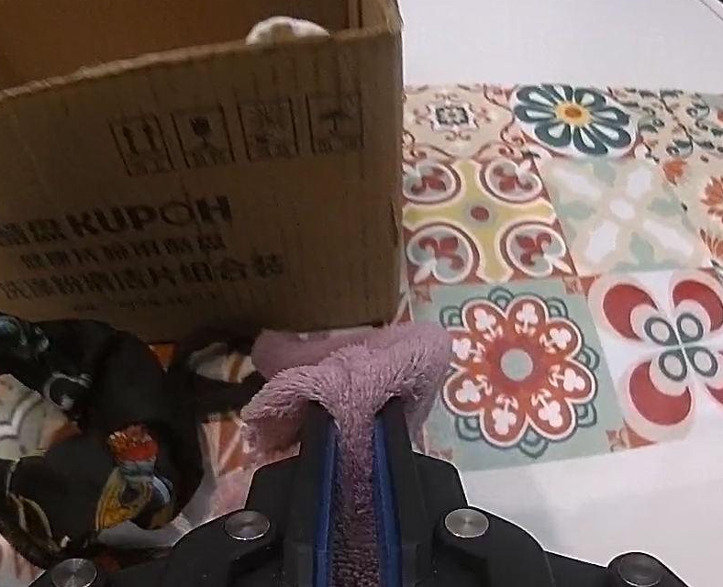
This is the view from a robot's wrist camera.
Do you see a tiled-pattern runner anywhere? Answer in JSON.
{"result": true}

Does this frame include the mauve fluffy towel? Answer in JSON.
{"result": true}

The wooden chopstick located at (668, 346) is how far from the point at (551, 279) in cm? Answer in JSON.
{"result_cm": null}

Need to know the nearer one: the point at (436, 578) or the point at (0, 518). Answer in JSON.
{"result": "point at (436, 578)"}

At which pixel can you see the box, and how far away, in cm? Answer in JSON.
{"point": [161, 149], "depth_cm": 17.4}

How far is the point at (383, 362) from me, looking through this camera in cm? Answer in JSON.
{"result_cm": 12.6}

